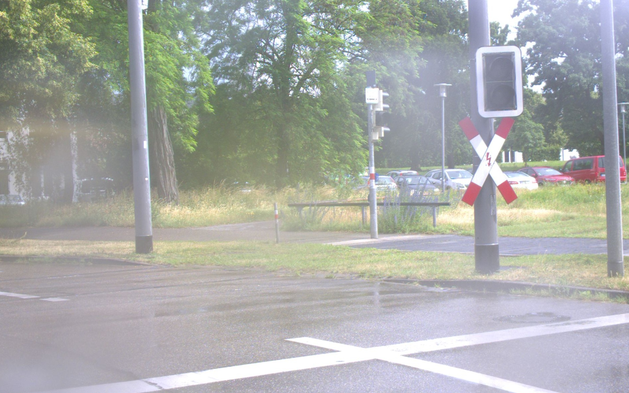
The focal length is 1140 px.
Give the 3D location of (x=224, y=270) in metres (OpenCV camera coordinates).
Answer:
(-1.53, 1.25, 19.39)

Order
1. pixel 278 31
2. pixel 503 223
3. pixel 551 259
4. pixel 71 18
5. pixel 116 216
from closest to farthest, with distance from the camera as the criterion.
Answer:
1. pixel 551 259
2. pixel 71 18
3. pixel 503 223
4. pixel 116 216
5. pixel 278 31

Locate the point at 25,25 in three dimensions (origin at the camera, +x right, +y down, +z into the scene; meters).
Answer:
(-6.38, -3.76, 25.12)

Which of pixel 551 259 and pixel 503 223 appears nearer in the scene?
pixel 551 259

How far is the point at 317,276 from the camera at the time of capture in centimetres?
1760

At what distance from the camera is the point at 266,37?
42377 millimetres

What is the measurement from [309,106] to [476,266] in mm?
24282

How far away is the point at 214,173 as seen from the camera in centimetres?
4644

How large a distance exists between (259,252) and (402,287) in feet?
22.9

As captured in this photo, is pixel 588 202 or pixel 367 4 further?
pixel 367 4

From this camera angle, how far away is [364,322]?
11.7m

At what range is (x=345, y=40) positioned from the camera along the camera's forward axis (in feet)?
132

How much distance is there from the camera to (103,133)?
44.6m

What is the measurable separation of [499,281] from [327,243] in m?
8.92

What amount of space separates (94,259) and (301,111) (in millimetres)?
22623

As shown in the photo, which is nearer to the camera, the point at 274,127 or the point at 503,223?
the point at 503,223

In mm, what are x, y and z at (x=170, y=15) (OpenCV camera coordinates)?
(-3958, -4938, 31355)

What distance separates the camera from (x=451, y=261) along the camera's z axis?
19792 mm

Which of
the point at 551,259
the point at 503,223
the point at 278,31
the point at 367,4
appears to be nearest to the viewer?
the point at 551,259

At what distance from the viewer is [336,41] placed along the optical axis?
40.7 metres

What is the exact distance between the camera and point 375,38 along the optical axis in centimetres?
4530

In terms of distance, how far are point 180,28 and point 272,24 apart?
40.9 ft

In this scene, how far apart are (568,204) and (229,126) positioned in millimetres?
16945
